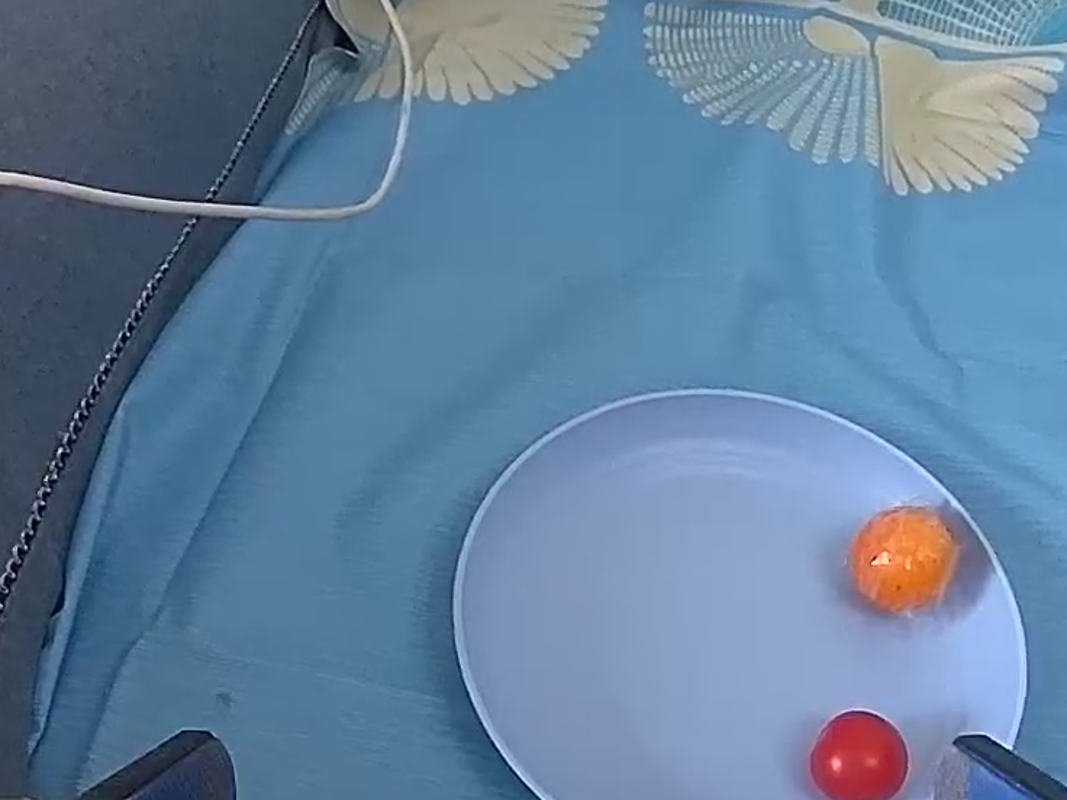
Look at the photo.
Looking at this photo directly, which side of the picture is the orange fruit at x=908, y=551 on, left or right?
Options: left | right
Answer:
right
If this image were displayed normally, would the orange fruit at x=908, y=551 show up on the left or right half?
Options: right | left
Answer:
right
